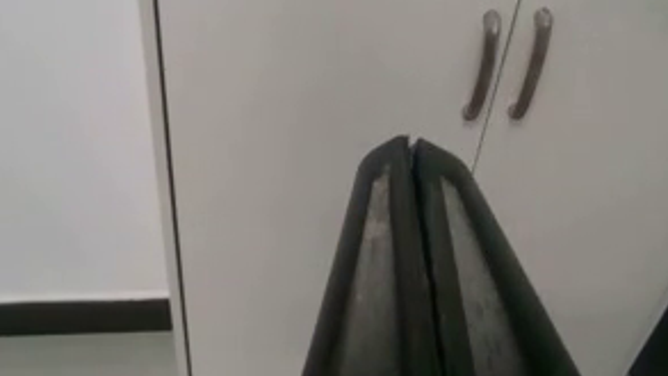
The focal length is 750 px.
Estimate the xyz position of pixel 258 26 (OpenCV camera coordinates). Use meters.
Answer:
(-0.049, -0.105, 0.491)

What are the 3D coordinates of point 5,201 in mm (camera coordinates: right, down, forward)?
(-409, 17, 945)

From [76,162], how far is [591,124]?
0.61 metres

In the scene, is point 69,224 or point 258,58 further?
point 69,224

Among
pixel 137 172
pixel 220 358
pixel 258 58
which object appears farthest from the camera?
pixel 137 172

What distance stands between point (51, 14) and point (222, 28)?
14.75 inches

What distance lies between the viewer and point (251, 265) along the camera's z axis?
0.65 metres

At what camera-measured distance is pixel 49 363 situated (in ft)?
3.51

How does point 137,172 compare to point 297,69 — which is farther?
point 137,172

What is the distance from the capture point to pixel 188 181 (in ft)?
1.87

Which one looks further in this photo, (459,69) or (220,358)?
(220,358)

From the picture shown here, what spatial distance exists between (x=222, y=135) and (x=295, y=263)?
15.9 cm

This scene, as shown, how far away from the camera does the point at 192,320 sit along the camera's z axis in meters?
0.68

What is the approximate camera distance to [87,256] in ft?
3.36

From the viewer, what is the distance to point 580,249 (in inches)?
27.61

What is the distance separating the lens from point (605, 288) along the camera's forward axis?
0.75m

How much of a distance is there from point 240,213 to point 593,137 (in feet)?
0.96

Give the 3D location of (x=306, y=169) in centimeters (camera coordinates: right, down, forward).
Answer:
(-2.1, -1.4, 58.3)

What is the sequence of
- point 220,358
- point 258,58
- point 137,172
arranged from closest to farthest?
point 258,58
point 220,358
point 137,172

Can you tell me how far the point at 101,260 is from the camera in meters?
1.03

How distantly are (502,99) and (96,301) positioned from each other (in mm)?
726

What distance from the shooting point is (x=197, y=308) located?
67.6cm

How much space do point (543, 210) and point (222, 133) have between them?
11.55 inches
